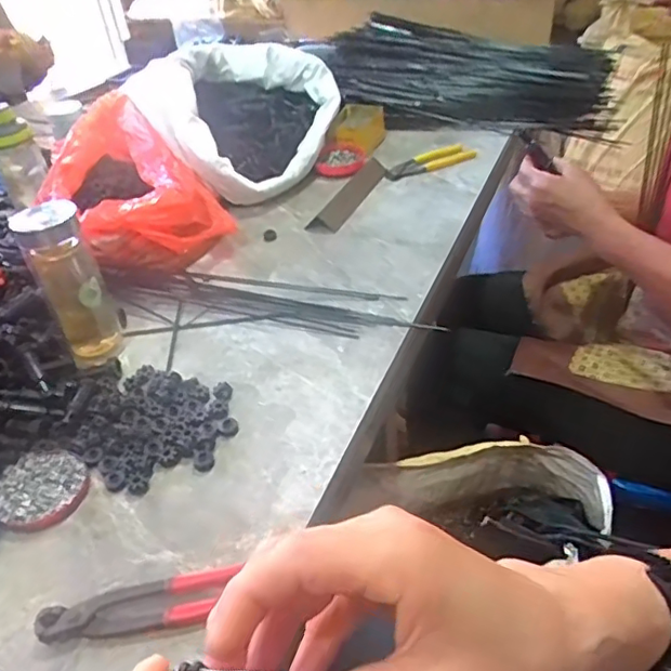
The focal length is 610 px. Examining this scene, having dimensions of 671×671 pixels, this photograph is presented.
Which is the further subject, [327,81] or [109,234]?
[327,81]

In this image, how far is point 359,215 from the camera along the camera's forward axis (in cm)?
91.6

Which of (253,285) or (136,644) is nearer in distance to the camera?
(136,644)

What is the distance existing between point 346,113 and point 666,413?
72.0 centimetres

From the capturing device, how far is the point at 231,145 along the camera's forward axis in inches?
41.54

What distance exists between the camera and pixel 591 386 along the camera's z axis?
2.674 feet

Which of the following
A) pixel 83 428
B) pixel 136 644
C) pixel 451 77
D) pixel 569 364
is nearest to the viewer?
pixel 136 644

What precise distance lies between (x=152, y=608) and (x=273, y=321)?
1.164 ft

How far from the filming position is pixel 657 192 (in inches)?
30.12

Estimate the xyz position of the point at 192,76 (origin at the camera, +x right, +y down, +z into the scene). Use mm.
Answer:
(-228, -413, 971)

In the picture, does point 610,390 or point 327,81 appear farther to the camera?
point 327,81

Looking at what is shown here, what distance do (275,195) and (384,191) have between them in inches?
6.77

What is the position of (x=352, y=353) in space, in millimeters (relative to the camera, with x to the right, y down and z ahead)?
(18, 20, 670)

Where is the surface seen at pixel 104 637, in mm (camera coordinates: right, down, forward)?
(-167, 218, 440)

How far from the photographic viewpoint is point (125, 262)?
77.9 cm

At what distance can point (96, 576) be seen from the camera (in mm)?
482

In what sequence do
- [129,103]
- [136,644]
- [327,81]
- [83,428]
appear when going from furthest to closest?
[327,81]
[129,103]
[83,428]
[136,644]

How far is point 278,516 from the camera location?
511 mm

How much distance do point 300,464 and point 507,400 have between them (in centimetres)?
41.6

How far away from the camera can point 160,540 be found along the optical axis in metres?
0.504

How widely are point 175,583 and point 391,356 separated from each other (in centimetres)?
31.6

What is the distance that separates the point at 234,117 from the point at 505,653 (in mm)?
982

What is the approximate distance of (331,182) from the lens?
100.9 cm
